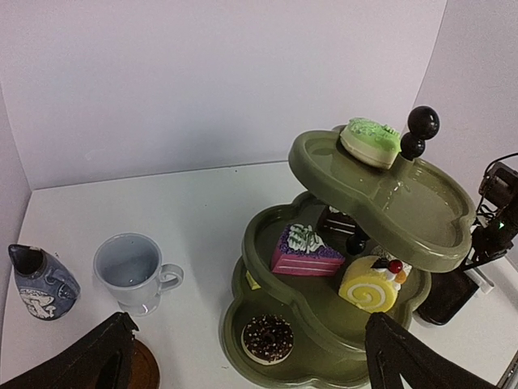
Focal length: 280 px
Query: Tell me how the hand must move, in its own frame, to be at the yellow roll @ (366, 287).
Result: 11.0 cm right, 9.9 cm down, 11.5 cm forward
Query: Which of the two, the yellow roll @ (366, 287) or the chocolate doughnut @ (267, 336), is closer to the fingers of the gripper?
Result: the yellow roll
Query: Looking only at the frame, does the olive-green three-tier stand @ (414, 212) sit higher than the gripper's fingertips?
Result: yes
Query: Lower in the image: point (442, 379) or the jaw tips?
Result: point (442, 379)
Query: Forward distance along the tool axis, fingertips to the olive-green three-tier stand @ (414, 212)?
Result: around 11.7 cm
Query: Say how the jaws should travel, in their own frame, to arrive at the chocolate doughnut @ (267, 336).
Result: 2.0 cm right, 21.2 cm down, 14.3 cm forward
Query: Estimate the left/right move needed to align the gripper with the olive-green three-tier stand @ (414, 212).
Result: 13.9 cm right
